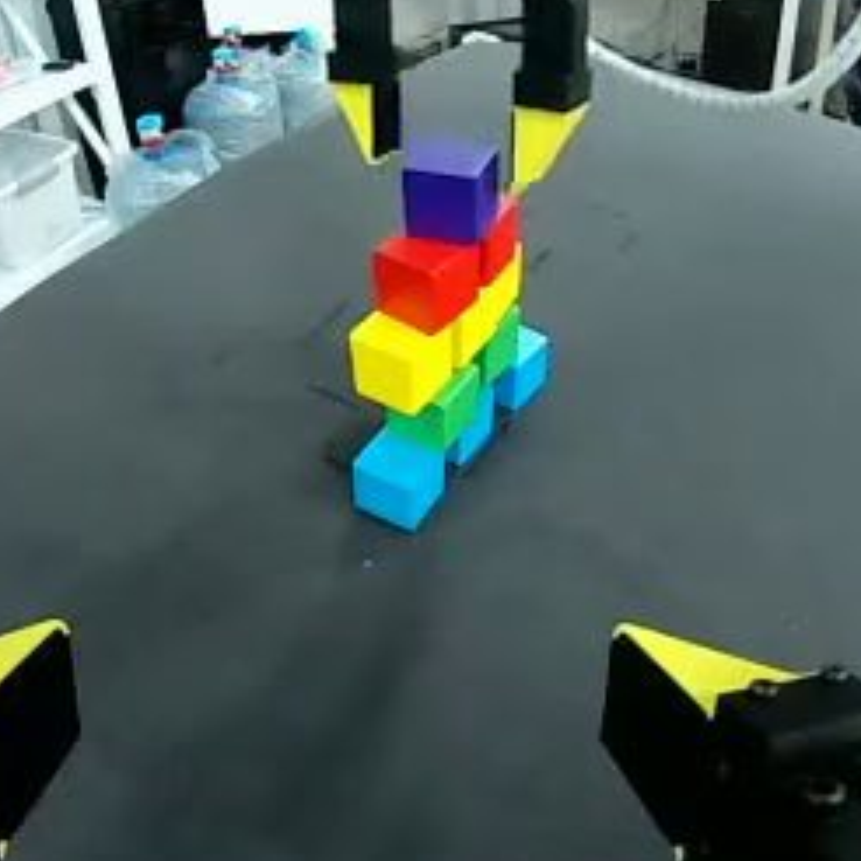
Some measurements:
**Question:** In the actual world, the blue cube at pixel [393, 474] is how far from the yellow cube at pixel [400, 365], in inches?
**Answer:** 2.1 inches

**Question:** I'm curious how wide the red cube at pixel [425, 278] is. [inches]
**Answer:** 1.6 inches

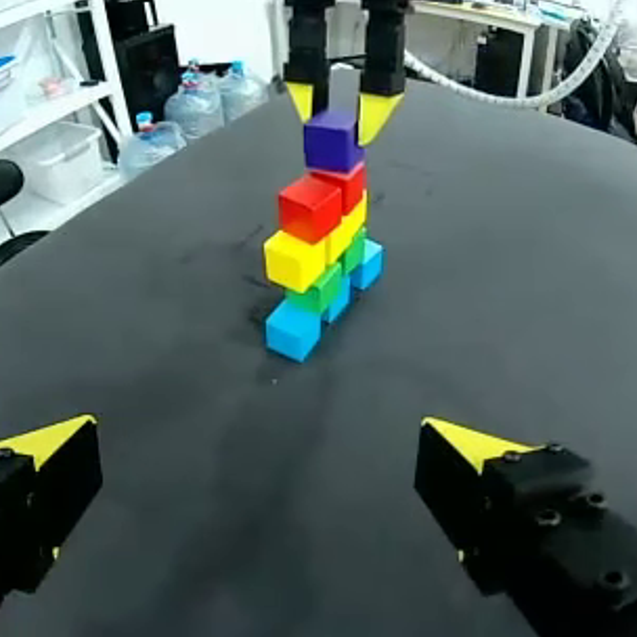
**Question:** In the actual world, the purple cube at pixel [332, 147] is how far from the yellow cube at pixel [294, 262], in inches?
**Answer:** 3.0 inches

